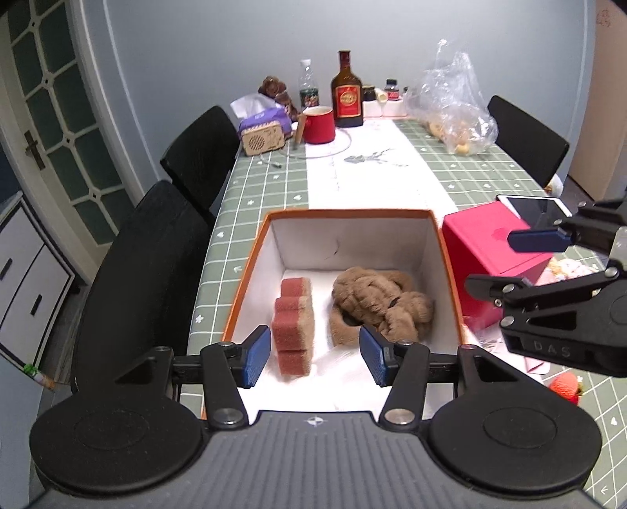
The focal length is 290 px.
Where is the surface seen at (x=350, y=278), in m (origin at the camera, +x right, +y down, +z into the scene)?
(0.044, 0.020, 0.358)

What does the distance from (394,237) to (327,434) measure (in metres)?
0.347

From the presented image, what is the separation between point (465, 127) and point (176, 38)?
3.165 feet

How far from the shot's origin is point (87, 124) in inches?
36.63

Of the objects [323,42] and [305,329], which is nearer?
[305,329]

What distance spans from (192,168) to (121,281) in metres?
0.354

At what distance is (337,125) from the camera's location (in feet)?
2.783

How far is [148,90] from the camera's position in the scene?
82.3 cm

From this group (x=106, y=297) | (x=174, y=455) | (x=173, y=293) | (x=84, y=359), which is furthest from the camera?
(x=173, y=293)

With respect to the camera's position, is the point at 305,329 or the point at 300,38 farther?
the point at 300,38

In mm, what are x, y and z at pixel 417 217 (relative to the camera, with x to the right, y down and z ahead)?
(129, -56, 350)

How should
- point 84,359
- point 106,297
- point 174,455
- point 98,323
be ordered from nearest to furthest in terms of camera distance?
1. point 174,455
2. point 84,359
3. point 98,323
4. point 106,297

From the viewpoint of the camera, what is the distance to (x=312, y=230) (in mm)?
387

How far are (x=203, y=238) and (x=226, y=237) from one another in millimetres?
60

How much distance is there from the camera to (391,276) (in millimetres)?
387

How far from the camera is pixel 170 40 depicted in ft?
2.293

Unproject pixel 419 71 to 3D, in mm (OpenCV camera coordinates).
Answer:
(381, -693, 854)

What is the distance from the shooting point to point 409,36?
2.481 ft

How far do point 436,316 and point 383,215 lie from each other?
139 millimetres

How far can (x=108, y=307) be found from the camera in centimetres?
31.5

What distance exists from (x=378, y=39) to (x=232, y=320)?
3.290ft

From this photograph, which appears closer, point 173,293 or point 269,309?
point 269,309

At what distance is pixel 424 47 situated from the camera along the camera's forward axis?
2.573 ft
